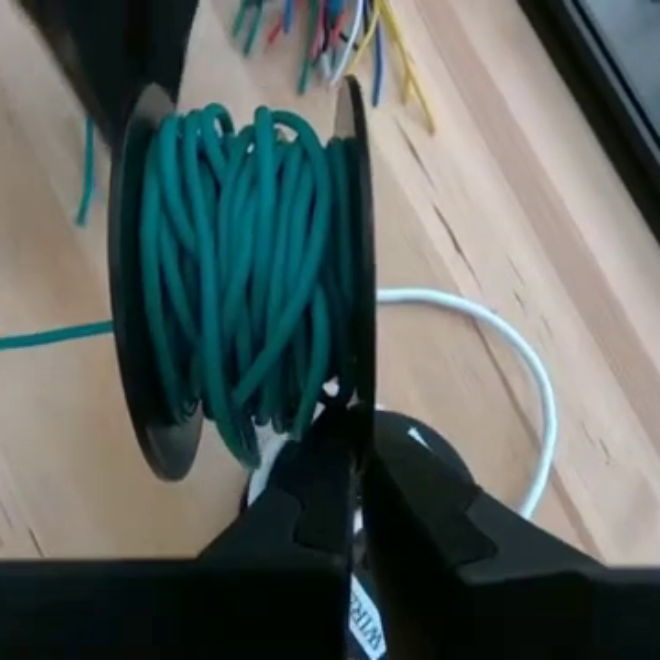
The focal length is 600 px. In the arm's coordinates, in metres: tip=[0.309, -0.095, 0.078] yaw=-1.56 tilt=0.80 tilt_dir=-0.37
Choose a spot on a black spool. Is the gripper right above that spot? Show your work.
Black spool: pixel (362, 239)
Spot straight below the gripper: (237, 485)
Error right in the image ≈ -0.012 m (as if seen from straight overhead; perspective puts the point's pixel right of the landing spot)
Error up in the image ≈ 0.023 m
Image right, in the arm's axes = (cos(yaw), sin(yaw)) = (cos(-1.56), sin(-1.56)) = (0.011, -1.000)
Image up, in the arm's axes = (-sin(yaw), cos(yaw)) = (1.000, 0.011)
Move = error right · image right + error up · image up = -0.012 · (0.011, -1.000) + 0.023 · (1.000, 0.011) = (0.023, 0.012) m
Goal = tip + move = (0.309, -0.095) + (0.023, 0.012) = (0.332, -0.083) m
Distance to move = √(0.023² + 0.012²) = 0.026 m
Lined up (within 0.02 m)? 0.026 ≥ 0.02, so no
